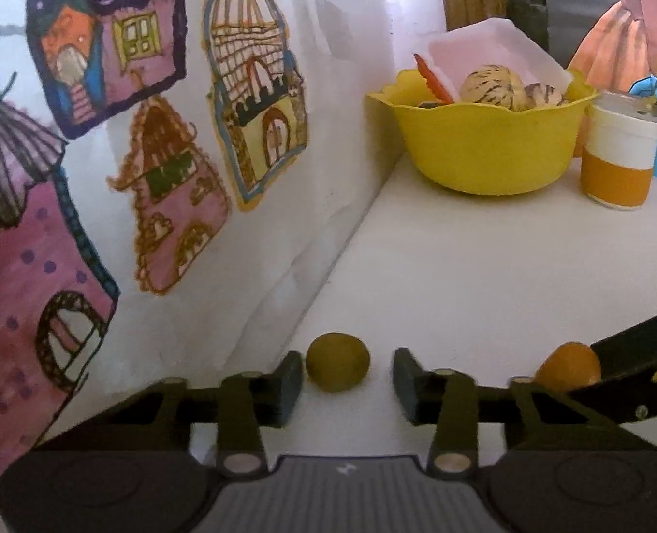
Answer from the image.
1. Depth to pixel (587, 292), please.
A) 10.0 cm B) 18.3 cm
B
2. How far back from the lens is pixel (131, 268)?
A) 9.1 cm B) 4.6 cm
A
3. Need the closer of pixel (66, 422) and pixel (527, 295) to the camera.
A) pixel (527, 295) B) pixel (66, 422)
B
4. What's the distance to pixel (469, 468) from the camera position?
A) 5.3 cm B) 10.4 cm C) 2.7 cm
A
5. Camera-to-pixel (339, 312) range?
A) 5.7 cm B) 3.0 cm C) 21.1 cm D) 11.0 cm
C
